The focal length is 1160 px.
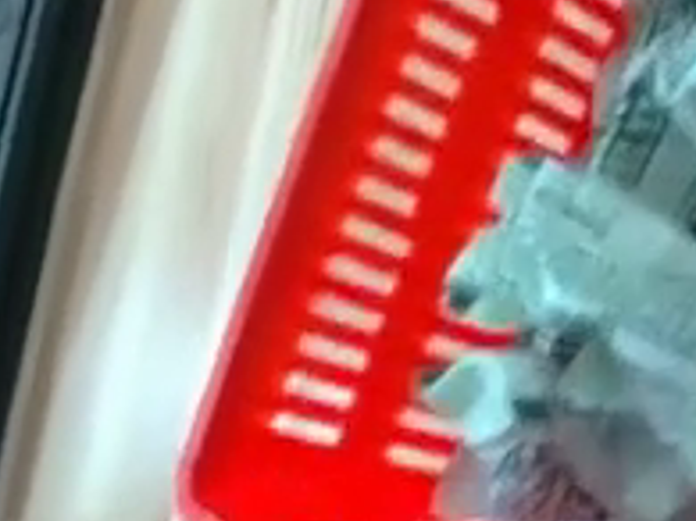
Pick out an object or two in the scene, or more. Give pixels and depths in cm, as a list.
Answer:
- red basket (372, 333): 20.0 cm

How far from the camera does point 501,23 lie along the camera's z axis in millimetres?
201

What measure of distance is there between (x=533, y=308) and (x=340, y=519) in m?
0.058

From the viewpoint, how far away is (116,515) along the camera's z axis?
0.300 metres

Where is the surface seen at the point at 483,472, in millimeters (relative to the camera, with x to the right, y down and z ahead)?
(20, 32, 171)

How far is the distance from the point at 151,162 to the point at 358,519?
6.55 inches

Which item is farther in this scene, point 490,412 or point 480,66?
point 480,66

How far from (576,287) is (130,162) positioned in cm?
21.4

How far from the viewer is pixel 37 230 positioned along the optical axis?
0.365m

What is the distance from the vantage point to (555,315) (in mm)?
153

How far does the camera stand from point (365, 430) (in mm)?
202

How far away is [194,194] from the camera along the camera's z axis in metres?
0.313

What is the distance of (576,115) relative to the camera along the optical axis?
0.695 ft

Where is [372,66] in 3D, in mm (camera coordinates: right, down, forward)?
(4, -31, 192)

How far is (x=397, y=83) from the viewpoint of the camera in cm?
19.4

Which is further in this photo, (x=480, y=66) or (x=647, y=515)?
(x=480, y=66)

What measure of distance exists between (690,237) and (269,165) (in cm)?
14.8
